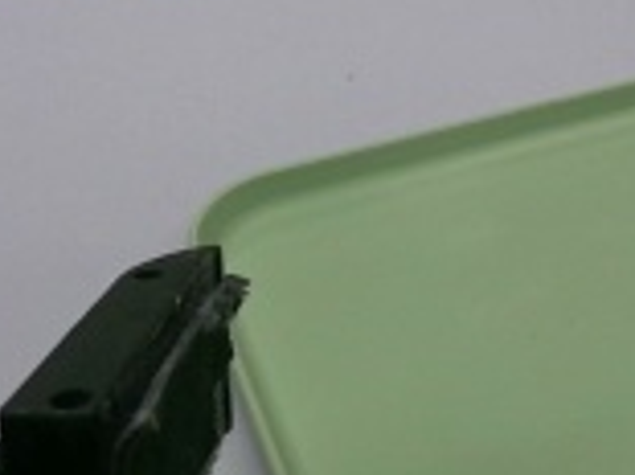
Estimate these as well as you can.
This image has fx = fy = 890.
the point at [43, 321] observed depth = 28.5 centimetres
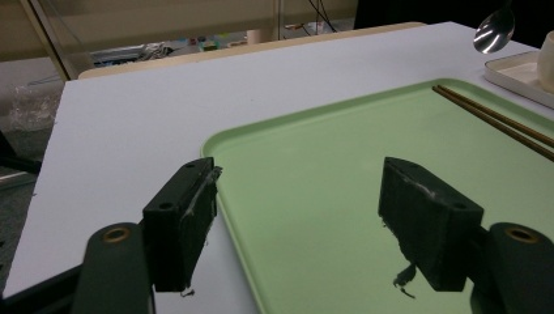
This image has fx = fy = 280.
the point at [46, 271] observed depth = 20.2 centimetres
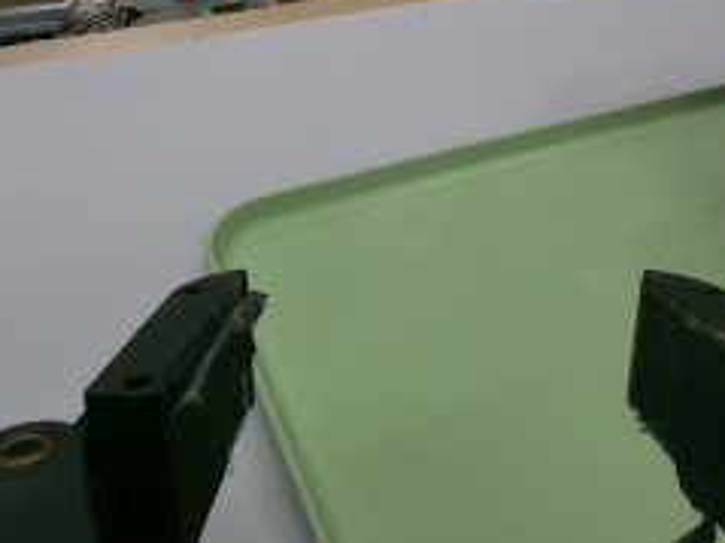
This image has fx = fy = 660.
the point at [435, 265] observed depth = 28.7 centimetres
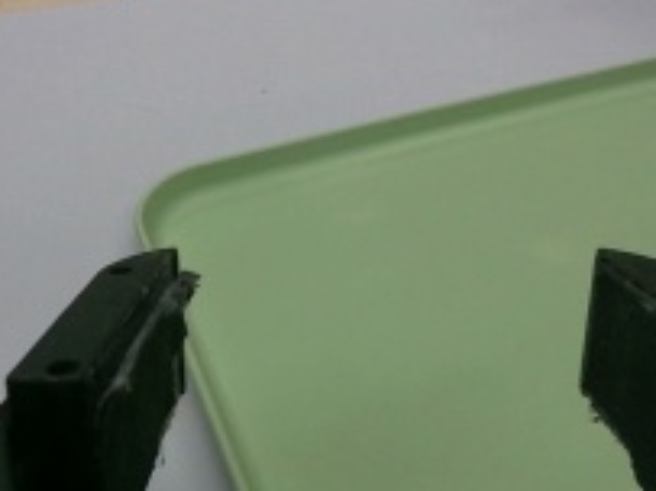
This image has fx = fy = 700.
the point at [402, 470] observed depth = 21.0 centimetres
